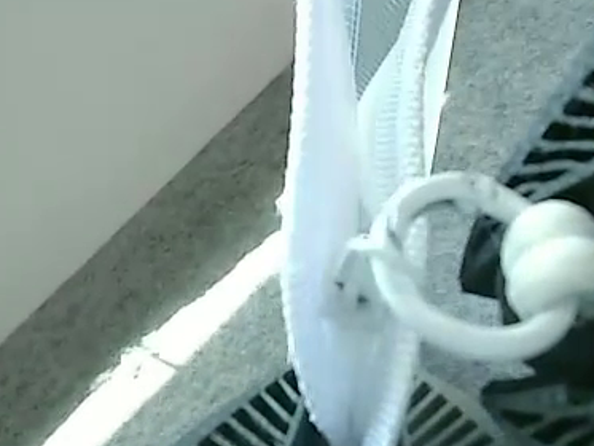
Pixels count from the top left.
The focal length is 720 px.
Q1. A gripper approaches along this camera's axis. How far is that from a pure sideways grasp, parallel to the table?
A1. 34°

